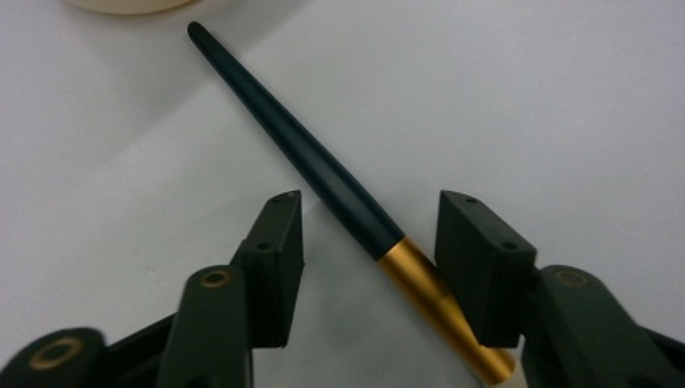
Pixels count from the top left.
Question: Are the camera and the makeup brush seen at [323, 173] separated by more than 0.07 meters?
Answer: yes

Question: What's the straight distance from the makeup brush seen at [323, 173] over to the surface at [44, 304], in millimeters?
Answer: around 106 millimeters

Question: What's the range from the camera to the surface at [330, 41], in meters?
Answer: around 0.125 meters

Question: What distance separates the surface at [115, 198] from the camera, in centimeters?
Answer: around 12.2 centimeters

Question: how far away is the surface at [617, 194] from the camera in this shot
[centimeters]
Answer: around 11.2 centimeters

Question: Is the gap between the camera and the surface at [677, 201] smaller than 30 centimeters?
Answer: yes

